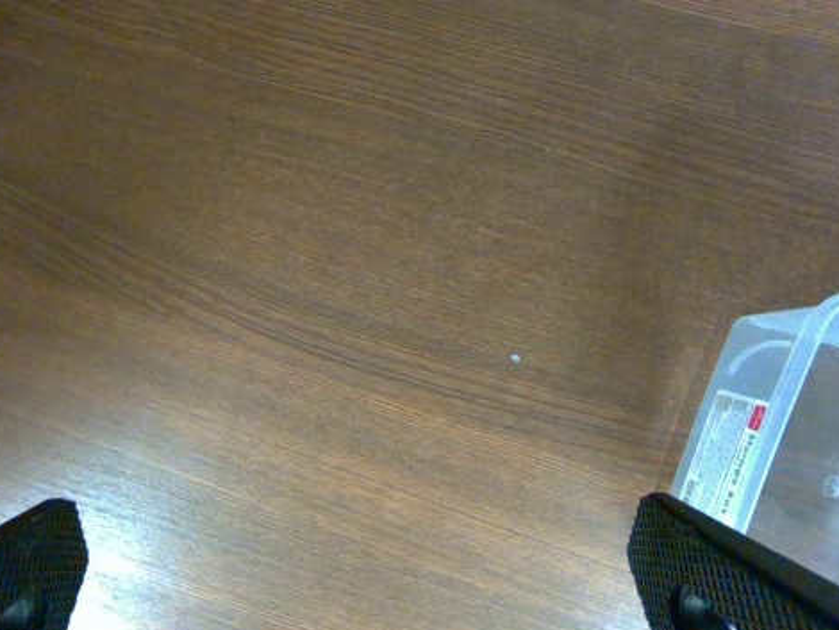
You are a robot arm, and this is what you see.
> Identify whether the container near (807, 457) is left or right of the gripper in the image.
For the container near (807, 457), it's right.
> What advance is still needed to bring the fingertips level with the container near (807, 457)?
Something like 201 millimetres.
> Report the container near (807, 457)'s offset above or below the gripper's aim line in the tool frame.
It's 150 millimetres down in the gripper's frame.
